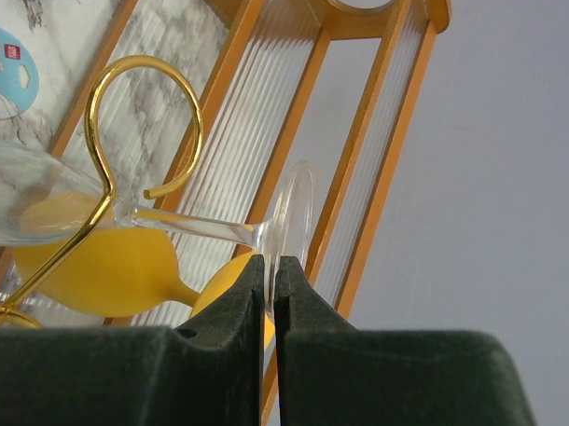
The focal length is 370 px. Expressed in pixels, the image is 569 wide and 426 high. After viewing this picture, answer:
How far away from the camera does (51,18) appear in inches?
14.11

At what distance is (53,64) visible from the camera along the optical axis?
0.37 metres

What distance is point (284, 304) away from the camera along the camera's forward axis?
9.3cm

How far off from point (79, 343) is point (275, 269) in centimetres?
10.2

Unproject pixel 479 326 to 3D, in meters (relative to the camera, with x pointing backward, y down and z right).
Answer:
(-0.510, 0.161, 0.277)

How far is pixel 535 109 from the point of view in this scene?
436mm

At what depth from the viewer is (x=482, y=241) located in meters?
0.49

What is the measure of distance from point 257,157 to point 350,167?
0.35 m

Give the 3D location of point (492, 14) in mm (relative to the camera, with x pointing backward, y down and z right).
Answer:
(-447, -246, 258)

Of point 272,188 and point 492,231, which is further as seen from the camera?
point 492,231

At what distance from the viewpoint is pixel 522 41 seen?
17.08 inches

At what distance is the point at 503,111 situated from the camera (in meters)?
0.46

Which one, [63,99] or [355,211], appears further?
[63,99]

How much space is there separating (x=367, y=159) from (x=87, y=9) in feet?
1.08

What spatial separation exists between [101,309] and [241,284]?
16.2 cm

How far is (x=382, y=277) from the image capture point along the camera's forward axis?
0.58m

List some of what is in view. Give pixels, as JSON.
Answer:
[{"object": "wine glass", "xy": [204, 228]}, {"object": "yellow glass", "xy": [112, 266]}]

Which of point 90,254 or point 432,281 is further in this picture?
point 432,281
